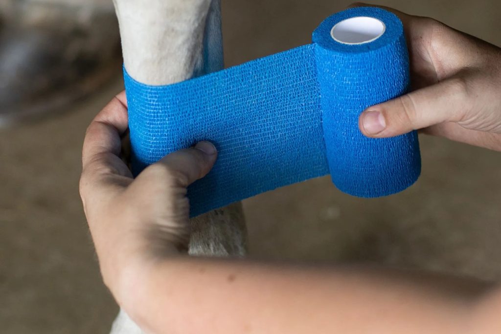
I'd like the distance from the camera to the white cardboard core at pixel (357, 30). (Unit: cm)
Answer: around 60.1 cm
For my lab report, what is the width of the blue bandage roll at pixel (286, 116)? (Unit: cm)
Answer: around 8.1 cm
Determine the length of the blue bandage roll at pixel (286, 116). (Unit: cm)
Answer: around 17.8 cm
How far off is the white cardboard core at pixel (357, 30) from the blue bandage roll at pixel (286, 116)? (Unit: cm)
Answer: around 7.2 cm
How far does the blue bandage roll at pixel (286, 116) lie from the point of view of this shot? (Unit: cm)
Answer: around 61.2 cm
